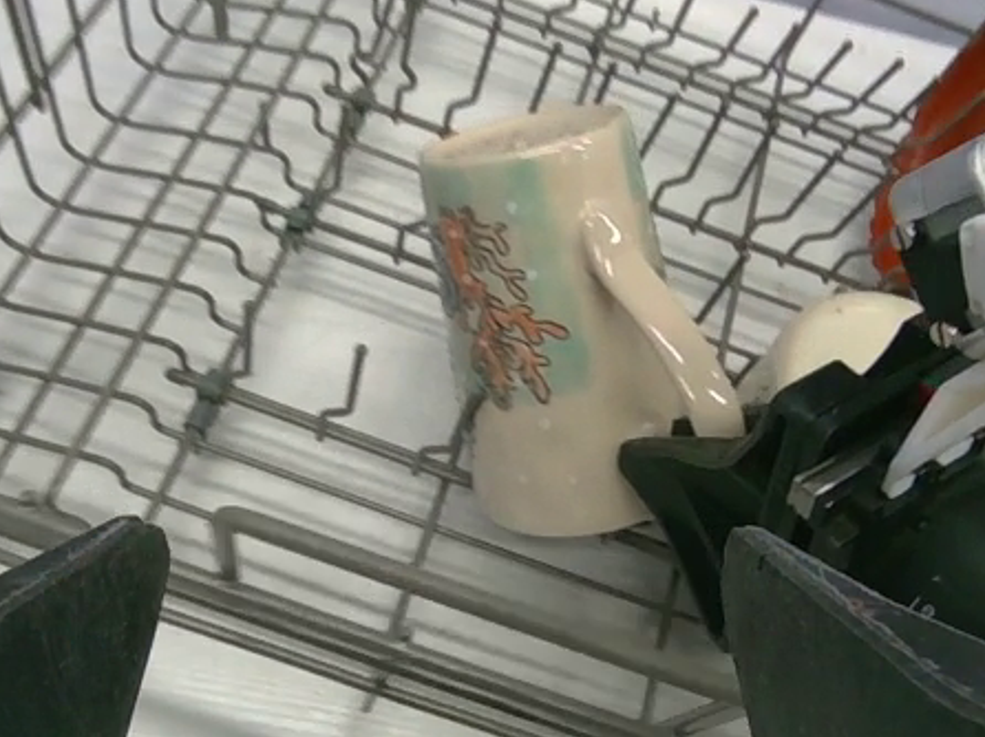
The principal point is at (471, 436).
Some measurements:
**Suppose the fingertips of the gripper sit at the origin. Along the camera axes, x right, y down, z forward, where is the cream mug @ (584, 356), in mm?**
(43, -44, 174)

